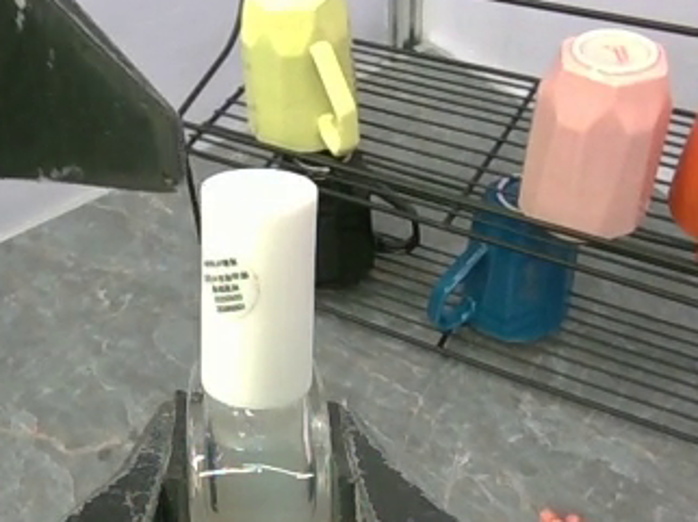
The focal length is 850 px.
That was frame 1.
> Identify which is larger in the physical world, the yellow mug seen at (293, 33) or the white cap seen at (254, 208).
The yellow mug
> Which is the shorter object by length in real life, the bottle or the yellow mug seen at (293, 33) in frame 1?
The bottle
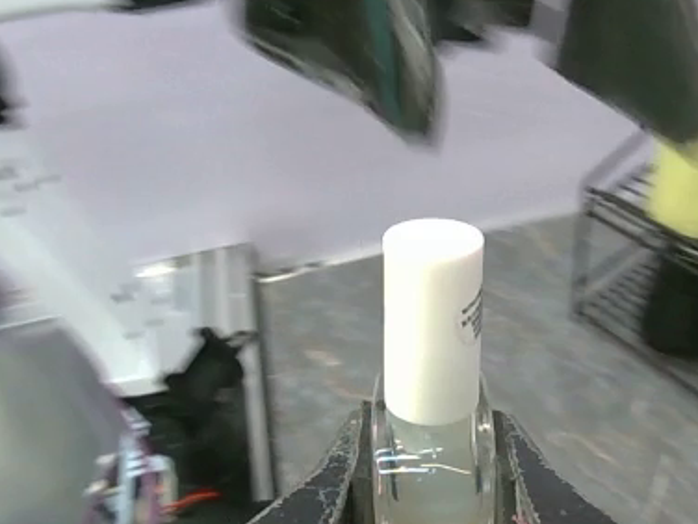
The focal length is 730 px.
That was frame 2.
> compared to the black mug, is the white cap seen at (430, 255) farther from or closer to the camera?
Closer
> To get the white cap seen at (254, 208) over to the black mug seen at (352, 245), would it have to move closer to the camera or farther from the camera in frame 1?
Farther
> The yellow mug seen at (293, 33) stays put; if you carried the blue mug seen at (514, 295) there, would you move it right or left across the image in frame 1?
Left
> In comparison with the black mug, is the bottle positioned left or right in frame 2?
Left
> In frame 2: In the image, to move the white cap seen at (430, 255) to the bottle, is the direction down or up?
Down
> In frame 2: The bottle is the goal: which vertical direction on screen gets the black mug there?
Down
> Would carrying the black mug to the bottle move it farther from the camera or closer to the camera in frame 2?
Closer
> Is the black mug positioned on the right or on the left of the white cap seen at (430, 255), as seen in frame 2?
Right
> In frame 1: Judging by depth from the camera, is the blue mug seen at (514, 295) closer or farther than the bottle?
Farther
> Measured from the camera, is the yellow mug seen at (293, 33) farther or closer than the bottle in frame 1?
Farther
